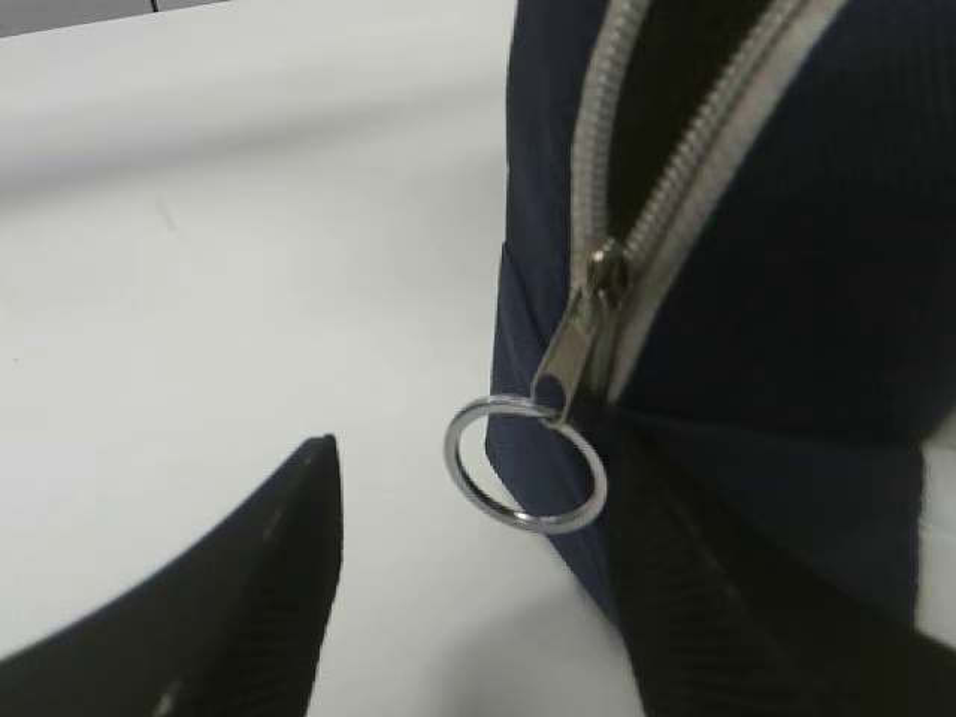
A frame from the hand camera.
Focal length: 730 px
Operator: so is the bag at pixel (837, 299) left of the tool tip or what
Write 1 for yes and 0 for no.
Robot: 0
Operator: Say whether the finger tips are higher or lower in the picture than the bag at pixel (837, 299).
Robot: lower
